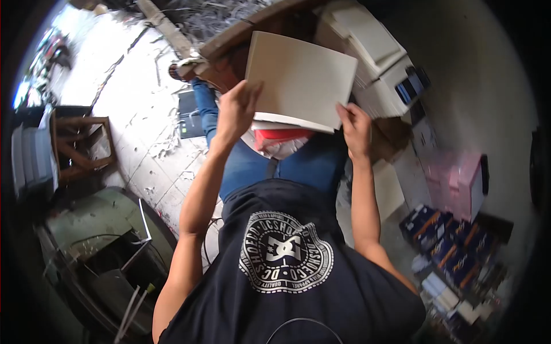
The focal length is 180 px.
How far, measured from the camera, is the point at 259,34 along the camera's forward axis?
0.229 m

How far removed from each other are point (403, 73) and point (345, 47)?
0.243 metres

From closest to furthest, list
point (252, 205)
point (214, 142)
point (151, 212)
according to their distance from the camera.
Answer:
point (214, 142) → point (252, 205) → point (151, 212)

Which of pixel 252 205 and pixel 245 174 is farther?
pixel 245 174

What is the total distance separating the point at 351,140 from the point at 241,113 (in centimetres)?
21.9

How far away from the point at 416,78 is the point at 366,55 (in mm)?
224

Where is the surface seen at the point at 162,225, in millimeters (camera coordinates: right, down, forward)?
(-839, 404, 1072)

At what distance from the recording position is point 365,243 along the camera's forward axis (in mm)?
364

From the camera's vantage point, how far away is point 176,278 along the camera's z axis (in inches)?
8.73

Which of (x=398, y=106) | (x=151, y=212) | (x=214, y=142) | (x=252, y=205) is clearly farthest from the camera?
(x=151, y=212)

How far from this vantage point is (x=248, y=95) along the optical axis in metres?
0.305

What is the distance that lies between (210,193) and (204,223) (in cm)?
8.2

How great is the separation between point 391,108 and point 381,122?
610 mm

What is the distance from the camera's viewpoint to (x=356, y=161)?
349mm

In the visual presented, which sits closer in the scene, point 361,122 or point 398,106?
point 361,122

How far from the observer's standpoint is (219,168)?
1.058 ft

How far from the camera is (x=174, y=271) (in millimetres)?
238

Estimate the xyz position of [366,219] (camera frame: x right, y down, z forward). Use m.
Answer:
(0.217, 0.114, 0.368)

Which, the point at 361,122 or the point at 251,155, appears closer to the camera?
the point at 361,122

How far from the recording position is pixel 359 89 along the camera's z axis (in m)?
0.656

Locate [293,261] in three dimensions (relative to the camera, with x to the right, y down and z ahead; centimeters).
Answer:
(3.2, 15.5, 27.2)

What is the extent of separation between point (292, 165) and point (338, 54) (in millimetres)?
328

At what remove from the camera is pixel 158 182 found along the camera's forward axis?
3.700 feet
